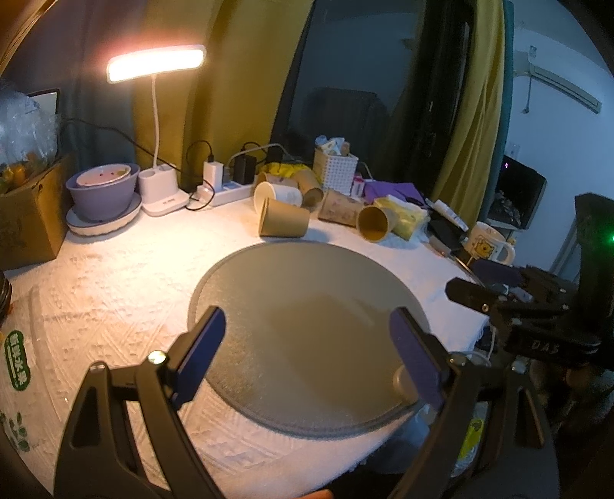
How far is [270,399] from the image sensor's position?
183 millimetres

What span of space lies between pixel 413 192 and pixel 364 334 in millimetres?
586

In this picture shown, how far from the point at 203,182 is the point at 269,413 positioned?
0.487 metres

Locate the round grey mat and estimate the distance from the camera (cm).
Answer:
(307,307), 29.1 cm

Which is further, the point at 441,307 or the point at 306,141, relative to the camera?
the point at 306,141

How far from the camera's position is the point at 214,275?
0.305 metres

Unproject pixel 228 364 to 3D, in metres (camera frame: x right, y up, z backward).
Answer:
(-0.077, -0.115, -0.204)

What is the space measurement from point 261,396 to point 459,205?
125.5 centimetres

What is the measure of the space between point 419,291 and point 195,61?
529mm

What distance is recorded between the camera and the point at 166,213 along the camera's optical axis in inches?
16.33

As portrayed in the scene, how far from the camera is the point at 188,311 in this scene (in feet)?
0.802

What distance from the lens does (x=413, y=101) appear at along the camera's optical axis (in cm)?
99.1

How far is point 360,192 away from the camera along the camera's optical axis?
67.2cm

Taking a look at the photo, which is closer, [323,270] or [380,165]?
[323,270]

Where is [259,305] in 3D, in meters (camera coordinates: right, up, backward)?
(-0.056, -0.070, -0.278)

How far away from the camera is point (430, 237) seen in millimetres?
491

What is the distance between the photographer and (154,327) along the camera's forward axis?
211 mm

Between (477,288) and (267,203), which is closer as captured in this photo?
(477,288)
